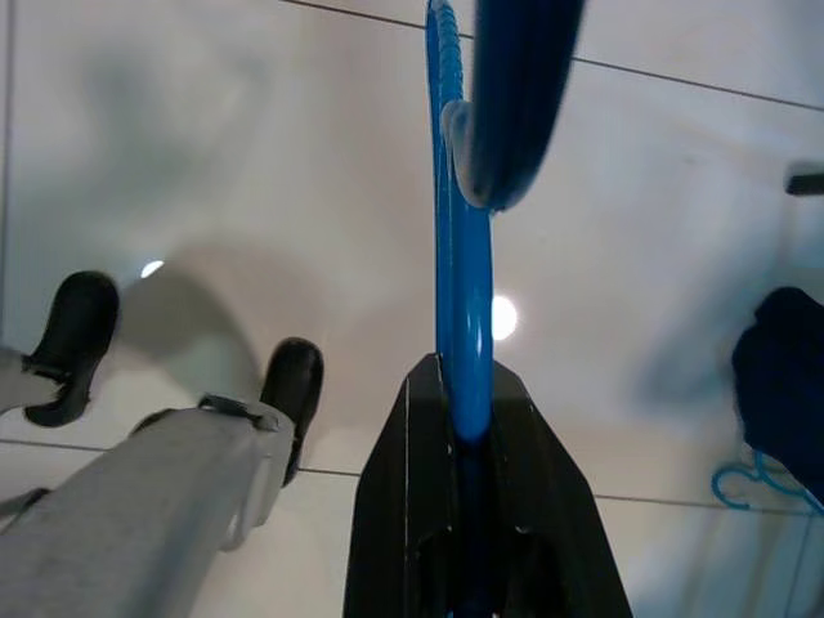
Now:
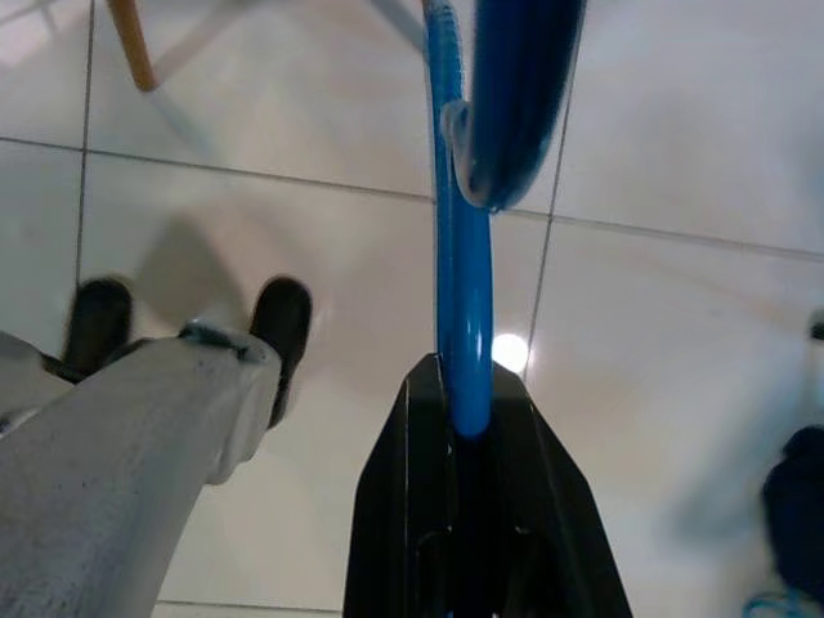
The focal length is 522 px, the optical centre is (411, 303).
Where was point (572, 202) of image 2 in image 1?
hidden
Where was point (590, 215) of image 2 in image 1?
hidden
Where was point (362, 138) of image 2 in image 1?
out of view
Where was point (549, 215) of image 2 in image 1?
hidden
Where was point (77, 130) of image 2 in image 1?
out of view
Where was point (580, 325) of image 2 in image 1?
hidden
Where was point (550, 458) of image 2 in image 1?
on the gripper
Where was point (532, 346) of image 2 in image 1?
hidden
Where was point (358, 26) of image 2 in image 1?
out of view
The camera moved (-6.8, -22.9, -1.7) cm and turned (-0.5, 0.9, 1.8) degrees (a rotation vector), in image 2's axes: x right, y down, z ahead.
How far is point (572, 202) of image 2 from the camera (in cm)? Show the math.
Match in image 1: hidden, so can't triangulate
Depth ≈ 66.5 cm
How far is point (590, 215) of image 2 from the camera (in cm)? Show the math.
Match in image 1: hidden, so can't triangulate
Depth ≈ 66.9 cm
